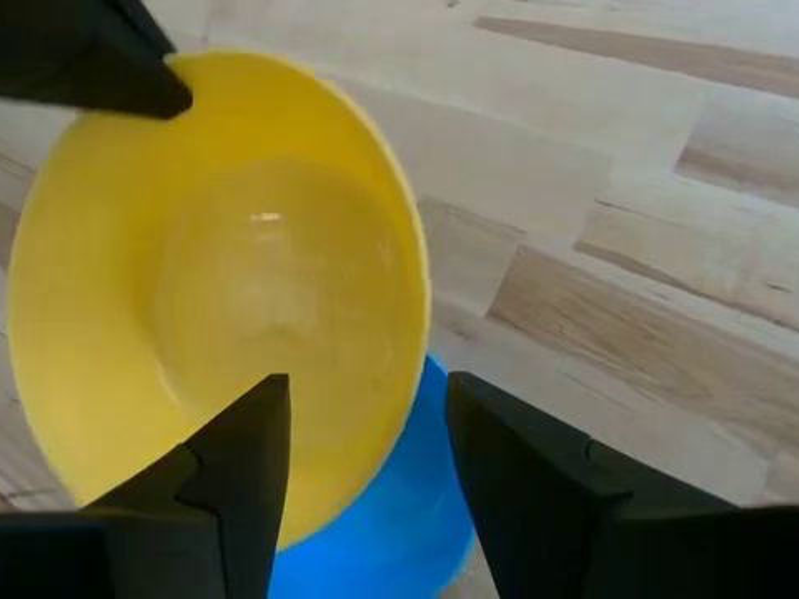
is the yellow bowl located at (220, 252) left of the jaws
Yes

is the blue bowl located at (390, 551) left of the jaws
No

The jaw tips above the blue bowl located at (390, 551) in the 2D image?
Yes

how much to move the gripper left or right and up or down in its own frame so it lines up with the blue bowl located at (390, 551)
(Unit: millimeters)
Right 18 millimeters / down 133 millimeters

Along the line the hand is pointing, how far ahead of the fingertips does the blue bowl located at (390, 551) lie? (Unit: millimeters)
90 millimeters

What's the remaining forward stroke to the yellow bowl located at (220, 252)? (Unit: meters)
0.064 meters

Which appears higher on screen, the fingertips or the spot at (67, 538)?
The fingertips

